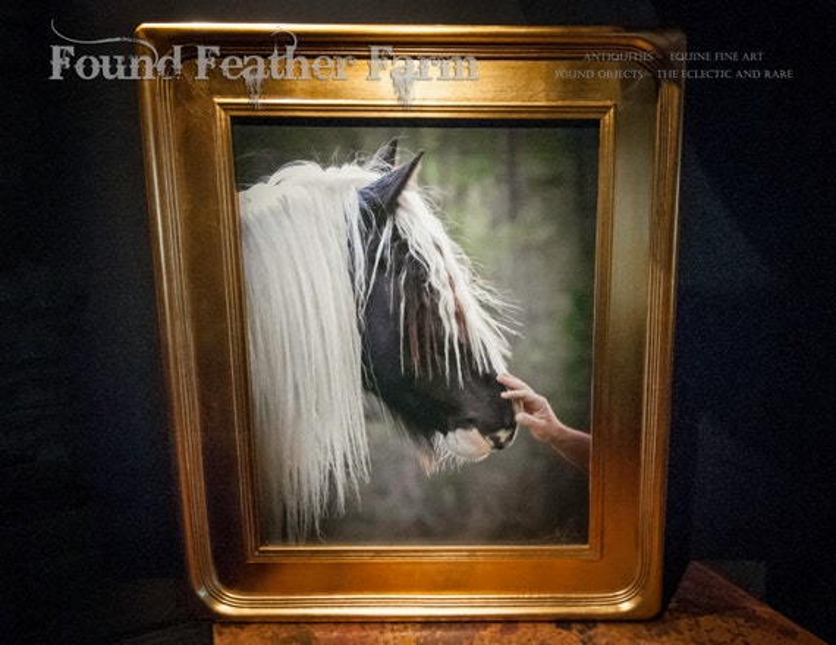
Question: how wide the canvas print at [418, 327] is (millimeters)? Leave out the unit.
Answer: 414

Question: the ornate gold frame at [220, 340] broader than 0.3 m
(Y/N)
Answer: Y

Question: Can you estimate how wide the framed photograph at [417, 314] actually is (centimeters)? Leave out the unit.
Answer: 61.1

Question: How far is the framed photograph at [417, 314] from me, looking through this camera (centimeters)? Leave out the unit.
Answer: 69.2

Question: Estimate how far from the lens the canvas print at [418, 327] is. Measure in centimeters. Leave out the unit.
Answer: 69.3

